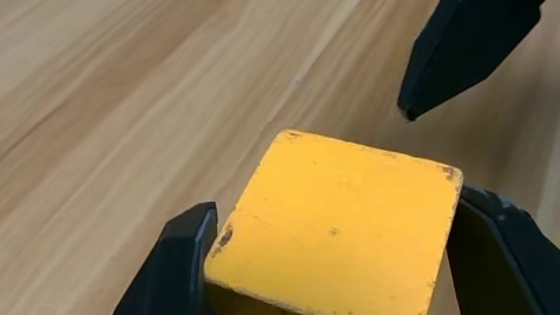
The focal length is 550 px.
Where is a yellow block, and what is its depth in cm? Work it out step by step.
Pixel: (322, 263)
Edge pixels: (225, 224), (431, 293)
Span in pixels = √((431 - 225)² + (293 - 224)²) = 217 px
Actual span ≈ 4.1 cm
Depth = focal length × actual span / span in pixels = 550 × 4.1 / 217 = 10.4 cm
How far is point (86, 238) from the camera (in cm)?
24.8
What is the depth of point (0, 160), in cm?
27.6
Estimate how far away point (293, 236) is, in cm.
10.6
